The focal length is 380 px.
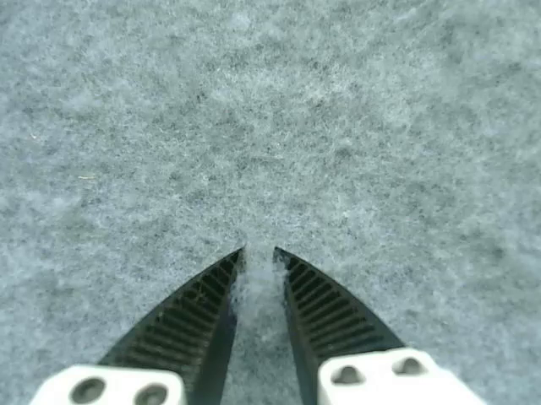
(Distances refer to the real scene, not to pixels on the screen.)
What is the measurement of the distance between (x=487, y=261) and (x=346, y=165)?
0.055 metres

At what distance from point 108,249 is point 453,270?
11.7 cm

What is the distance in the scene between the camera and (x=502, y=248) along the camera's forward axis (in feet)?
0.405

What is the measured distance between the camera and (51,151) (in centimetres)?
14.0

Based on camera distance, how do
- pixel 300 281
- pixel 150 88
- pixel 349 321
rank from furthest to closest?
pixel 150 88, pixel 300 281, pixel 349 321

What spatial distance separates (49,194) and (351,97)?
0.113 meters

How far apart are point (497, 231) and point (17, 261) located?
0.166m

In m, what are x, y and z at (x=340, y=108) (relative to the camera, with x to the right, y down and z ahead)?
(0.024, -0.033, 0.131)

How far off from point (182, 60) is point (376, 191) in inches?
3.26

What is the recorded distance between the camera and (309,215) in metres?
0.130

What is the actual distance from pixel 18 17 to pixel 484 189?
0.180 m

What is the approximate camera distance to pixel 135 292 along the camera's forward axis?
0.439 feet

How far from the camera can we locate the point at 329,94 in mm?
132

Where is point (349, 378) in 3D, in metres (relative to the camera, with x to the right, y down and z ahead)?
(0.015, 0.033, 0.072)

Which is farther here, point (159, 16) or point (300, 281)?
point (159, 16)

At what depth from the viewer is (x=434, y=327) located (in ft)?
0.406

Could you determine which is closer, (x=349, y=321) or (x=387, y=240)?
(x=349, y=321)

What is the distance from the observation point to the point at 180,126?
13.6 centimetres

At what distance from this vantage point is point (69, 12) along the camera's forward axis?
142 millimetres

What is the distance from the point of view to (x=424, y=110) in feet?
0.421

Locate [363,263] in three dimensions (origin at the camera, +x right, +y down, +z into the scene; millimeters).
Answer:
(31, 20, 127)

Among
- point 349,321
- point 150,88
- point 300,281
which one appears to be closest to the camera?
point 349,321

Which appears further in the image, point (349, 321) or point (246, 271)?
point (246, 271)
